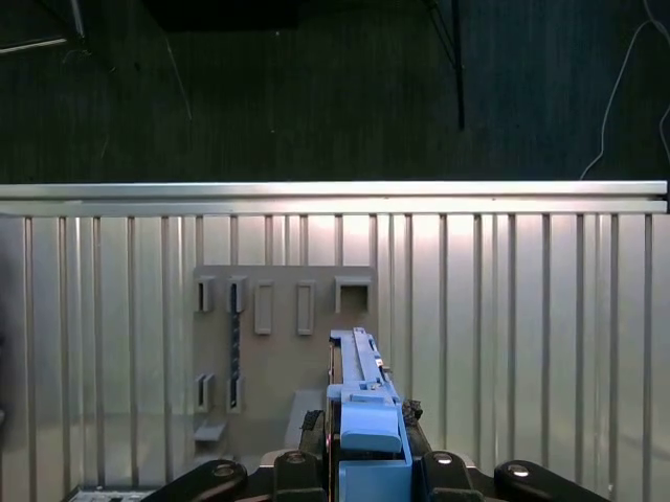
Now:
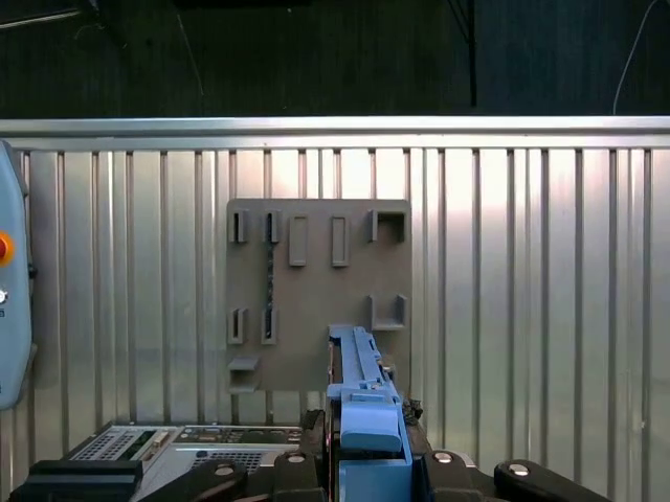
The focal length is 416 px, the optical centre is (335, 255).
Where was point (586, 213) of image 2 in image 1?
[553, 275]
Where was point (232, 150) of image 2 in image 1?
[199, 215]
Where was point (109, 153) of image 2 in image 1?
[76, 218]
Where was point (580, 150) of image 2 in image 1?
[547, 214]
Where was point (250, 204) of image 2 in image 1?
[216, 271]
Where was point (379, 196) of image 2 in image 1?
[345, 262]
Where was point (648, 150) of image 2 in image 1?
[615, 214]
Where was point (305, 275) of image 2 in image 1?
[270, 343]
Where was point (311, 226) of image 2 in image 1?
[276, 294]
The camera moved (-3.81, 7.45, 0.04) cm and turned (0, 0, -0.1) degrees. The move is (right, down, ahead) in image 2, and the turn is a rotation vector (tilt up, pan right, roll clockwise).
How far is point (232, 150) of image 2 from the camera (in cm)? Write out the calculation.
In image 1: (199, 215)
Lens distortion: small
With the camera's turn undone = (199, 215) rotated by (0, 0, 0.1) degrees = (199, 215)
Parallax in y = 215 - 150 = 65 px
Pixels from centre = 215 - 255 = -40 px
Depth = (focal length * move down - pixels from centre * move ahead) / parallax = (416 * 7.45 - (-40) * 0.04) / 65 = (3099.2 - (-1.6)) / 65 = 3100.8 / 65 = 47.7 cm
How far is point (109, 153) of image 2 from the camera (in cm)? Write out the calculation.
In image 1: (76, 218)
Lens distortion: small
With the camera's turn undone = (76, 218) rotated by (0, 0, 0.1) degrees = (76, 218)
Parallax in y = 218 - 153 = 65 px
Pixels from centre = 218 - 255 = -37 px
Depth = (focal length * move down - pixels from centre * move ahead) / parallax = (416 * 7.45 - (-37) * 0.04) / 65 = (3099.2 - (-1.48)) / 65 = 3100.68 / 65 = 47.7 cm
